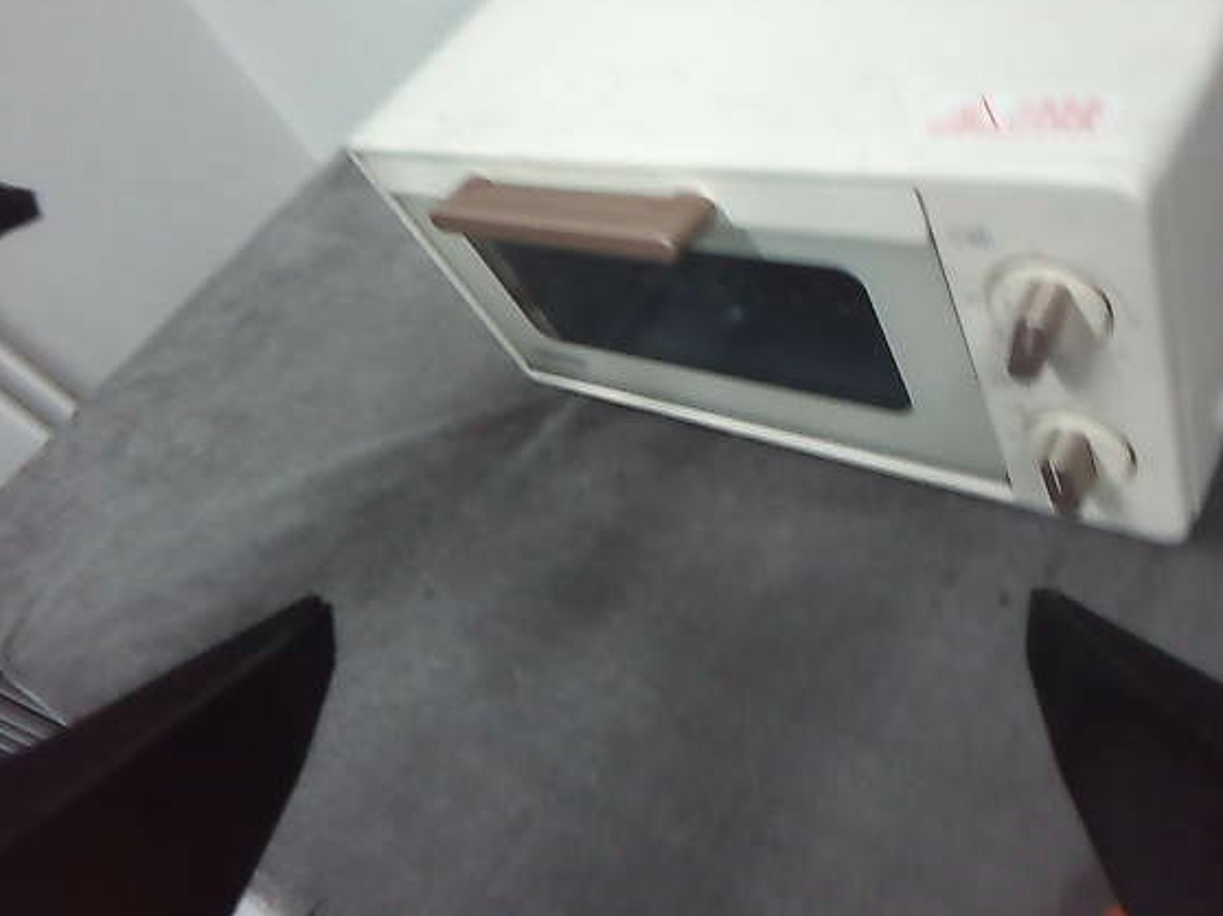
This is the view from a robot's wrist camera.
**Question:** Tell me how wide the beige bar handle is.
(1) 23 millimetres
(2) 13 millimetres
**Answer:** (1)

**Question:** Looking at this photo, what's the depth of the beige bar handle?
(1) 362 millimetres
(2) 1135 millimetres
(3) 641 millimetres
**Answer:** (1)

